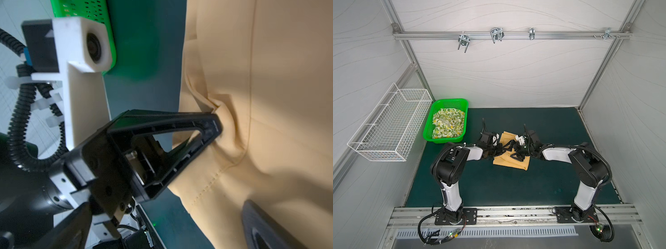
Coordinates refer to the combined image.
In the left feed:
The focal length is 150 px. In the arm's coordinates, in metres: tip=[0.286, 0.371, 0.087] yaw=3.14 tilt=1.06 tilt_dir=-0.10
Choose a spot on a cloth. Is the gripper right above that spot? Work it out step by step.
Cloth: pixel (295, 86)
Where the gripper would land: (220, 180)
Gap right in the image ≈ 0.025 m
Gap up in the image ≈ 0.070 m
Image right, in the arm's axes = (cos(yaw), sin(yaw)) = (cos(3.14), sin(3.14)) = (-1.000, 0.002)
Image up, in the arm's axes = (-sin(yaw), cos(yaw)) = (-0.002, -1.000)
Move = gap right × image right + gap up × image up = 0.025 × (-1.000, 0.002) + 0.070 × (-0.002, -1.000) = (-0.025, -0.070) m
Target = tip + move = (0.286, 0.371) + (-0.025, -0.070) = (0.261, 0.301) m
Distance to move = √((-0.025)² + (-0.070)²) = 0.074 m
Lined up (within 0.02 m)? 0.074 ≥ 0.02, so no
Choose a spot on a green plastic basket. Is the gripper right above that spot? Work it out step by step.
Green plastic basket: pixel (84, 5)
Where the gripper would land: (220, 180)
Gap right in the image ≈ -0.308 m
Gap up in the image ≈ 0.173 m
Image right, in the arm's axes = (cos(yaw), sin(yaw)) = (cos(3.14), sin(3.14)) = (-1.000, 0.002)
Image up, in the arm's axes = (-sin(yaw), cos(yaw)) = (-0.002, -1.000)
Move = gap right × image right + gap up × image up = -0.308 × (-1.000, 0.002) + 0.173 × (-0.002, -1.000) = (0.308, -0.174) m
Target = tip + move = (0.286, 0.371) + (0.308, -0.174) = (0.594, 0.197) m
Distance to move = √(0.308² + (-0.174)²) = 0.354 m
Lined up (within 0.02 m)? 0.354 ≥ 0.02, so no
